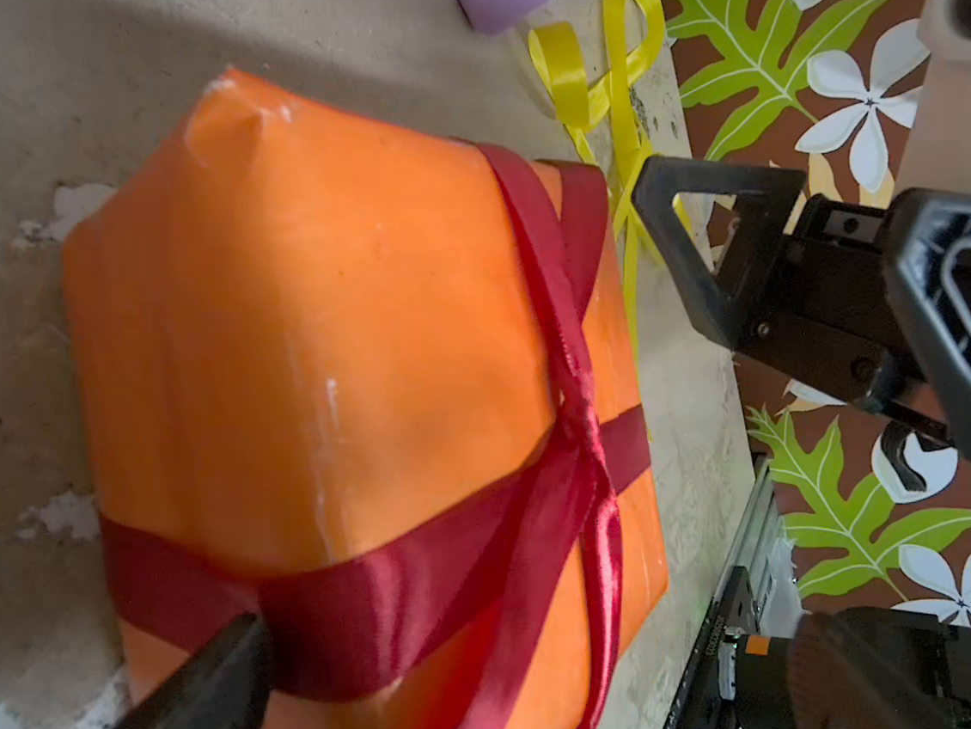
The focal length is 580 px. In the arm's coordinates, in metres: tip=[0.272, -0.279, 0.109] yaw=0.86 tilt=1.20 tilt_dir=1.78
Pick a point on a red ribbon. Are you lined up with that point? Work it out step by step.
Red ribbon: at (473, 564)
Spot straight below the gripper: (468, 641)
Gap right in the image ≈ 0.001 m
Gap up in the image ≈ 0.013 m
Image right, in the arm's axes = (cos(yaw), sin(yaw)) = (cos(0.86), sin(0.86)) = (0.652, 0.758)
Image up, in the arm's axes = (-sin(yaw), cos(yaw)) = (-0.758, 0.652)
Move = gap right × image right + gap up × image up = 0.001 × (0.652, 0.758) + 0.013 × (-0.758, 0.652) = (-0.009, 0.009) m
Target = tip + move = (0.272, -0.279) + (-0.009, 0.009) = (0.263, -0.270) m
Distance to move = √((-0.009)² + 0.009²) = 0.013 m
Lined up (within 0.02 m)? 0.013 < 0.02, so yes
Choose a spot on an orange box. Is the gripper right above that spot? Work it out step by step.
Orange box: at (313, 366)
Spot straight below the gripper: (468, 641)
Gap right in the image ≈ -0.037 m
Gap up in the image ≈ 0.040 m
Image right, in the arm's axes = (cos(yaw), sin(yaw)) = (cos(0.86), sin(0.86)) = (0.652, 0.758)
Image up, in the arm's axes = (-sin(yaw), cos(yaw)) = (-0.758, 0.652)
Move = gap right × image right + gap up × image up = -0.037 × (0.652, 0.758) + 0.040 × (-0.758, 0.652) = (-0.054, -0.002) m
Target = tip + move = (0.272, -0.279) + (-0.054, -0.002) = (0.218, -0.281) m
Distance to move = √((-0.054)² + (-0.002)²) = 0.054 m
Lined up (within 0.02 m)? 0.054 ≥ 0.02, so no
